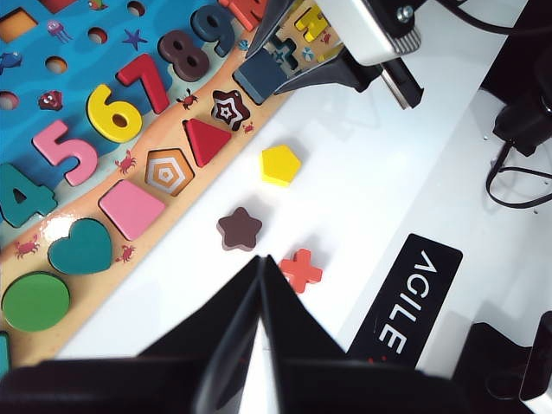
How far would I have to move to get from the spot at [139, 207] to the white table @ [371, 172] in a straight line? -> 206 millimetres.
How far would I have to move to get from the spot at [154, 30] to the spot at [493, 326] in a straight line? -> 415 millimetres.
How far would I have to move to get from the spot at [257, 231] to the spot at [270, 160] in a straight line? -> 62 millimetres.
How far would I have to move to get from the spot at [477, 403] to the spot at [394, 213] in a straight line? -> 188 millimetres.
